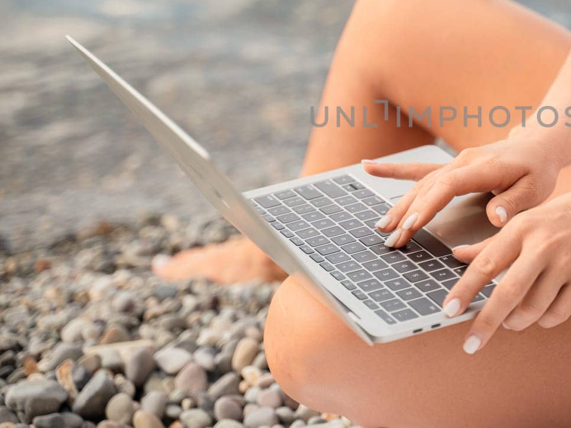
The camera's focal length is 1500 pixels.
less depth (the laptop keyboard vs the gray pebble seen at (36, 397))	the laptop keyboard
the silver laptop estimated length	34.2 centimetres
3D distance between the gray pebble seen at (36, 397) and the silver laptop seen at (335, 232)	33.5 centimetres
